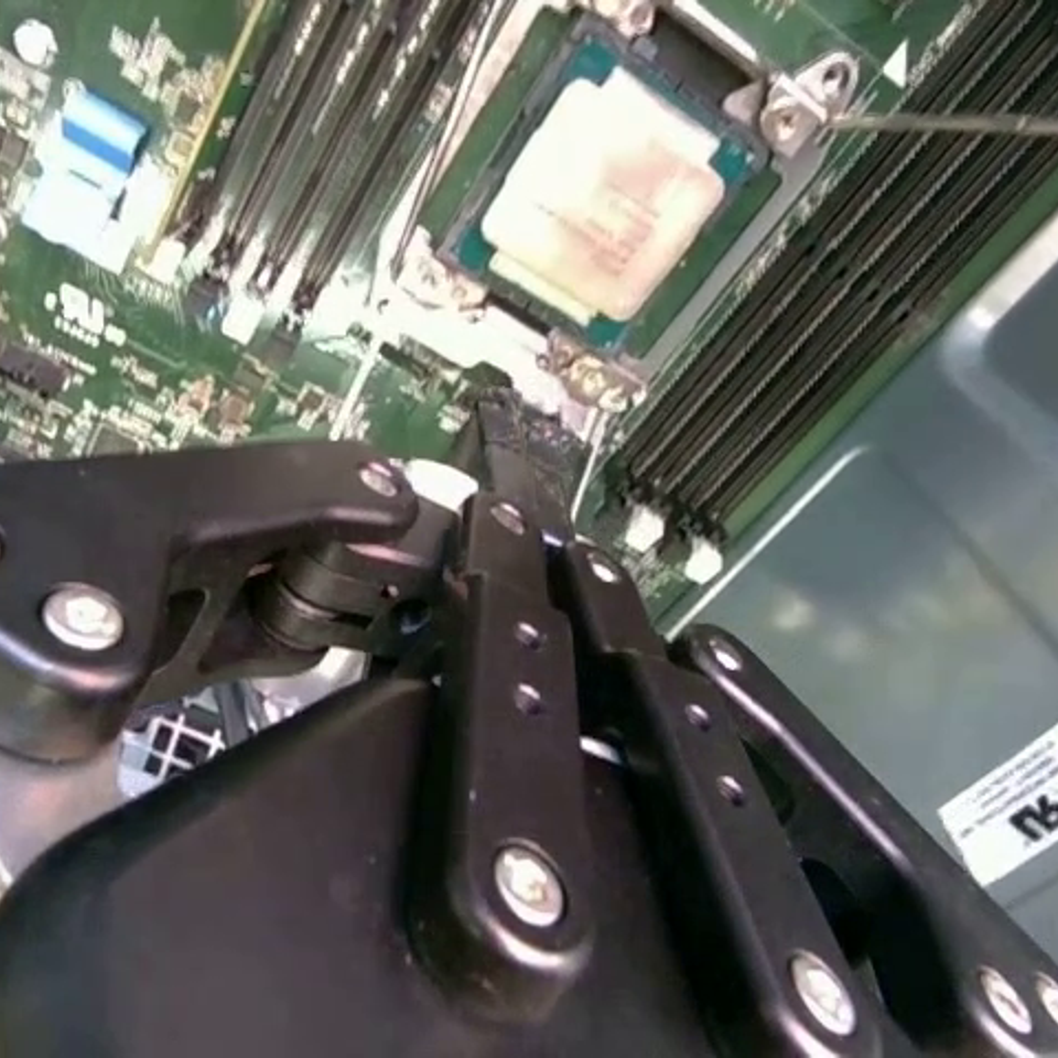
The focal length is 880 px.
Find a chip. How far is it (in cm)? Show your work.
Pixel: (622, 186)
Endpoints: (536, 292), (670, 109)
Apparent size = sqrt((670 - 536)**2 + (292 - 109)**2) = 227 px
True size ~ 4.7 cm
Distance from the camera = focal length * true size / apparent size = 880 * 4.7 / 227 = 18.2 cm
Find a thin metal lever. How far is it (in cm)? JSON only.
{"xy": [997, 122], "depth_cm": 14.3}
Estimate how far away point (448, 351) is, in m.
0.216
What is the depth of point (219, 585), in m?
0.097
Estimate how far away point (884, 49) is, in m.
0.181
